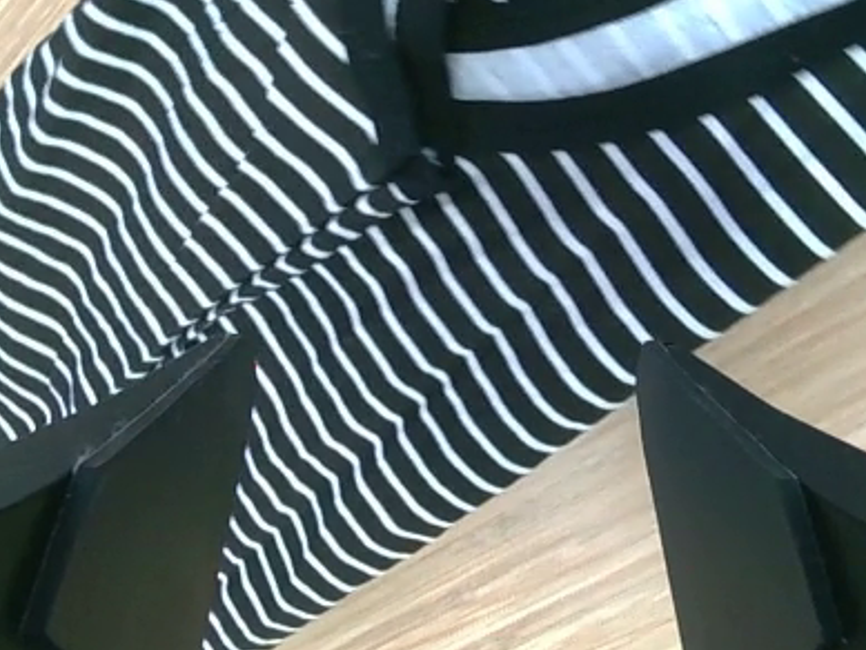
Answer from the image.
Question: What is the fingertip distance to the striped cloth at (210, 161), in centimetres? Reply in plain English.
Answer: 10.0 cm away.

